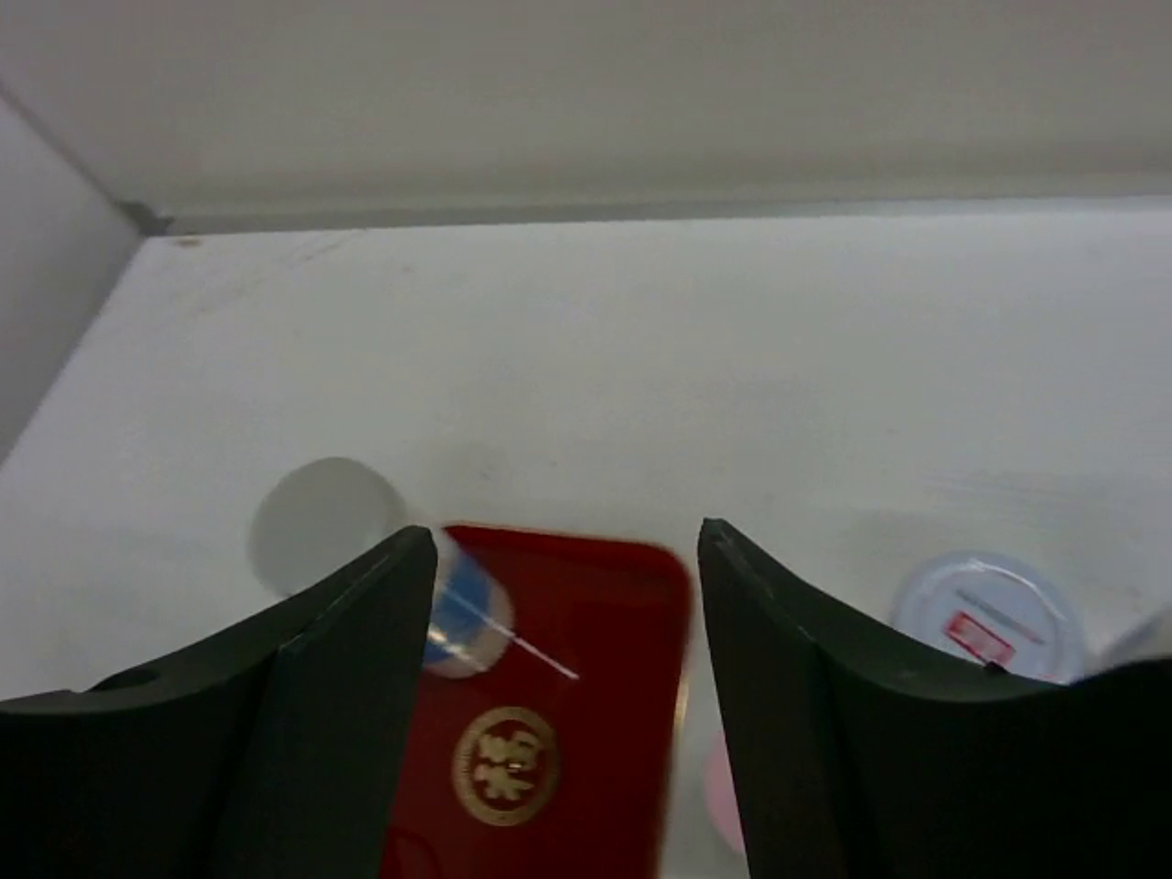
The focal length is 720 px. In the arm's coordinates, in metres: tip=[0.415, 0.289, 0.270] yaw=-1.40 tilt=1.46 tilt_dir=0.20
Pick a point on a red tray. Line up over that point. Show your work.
Red tray: at (605, 605)
Where the gripper would land: (709, 751)
Gap right in the image ≈ -0.048 m
Gap up in the image ≈ 0.076 m
Image right, in the arm's axes = (cos(yaw), sin(yaw)) = (cos(-1.40), sin(-1.40)) = (0.170, -0.985)
Image up, in the arm's axes = (-sin(yaw), cos(yaw)) = (0.985, 0.170)
Move = gap right * image right + gap up * image up = -0.048 * (0.170, -0.985) + 0.076 * (0.985, 0.170) = (0.067, 0.060) m
New position = tip + move = (0.415, 0.289) + (0.067, 0.060) = (0.482, 0.349) m
Length of the move = sqrt(0.067^2 + 0.060^2) = 0.090 m
Already lined up (within 0.02 m)? 0.090 >= 0.02, so no
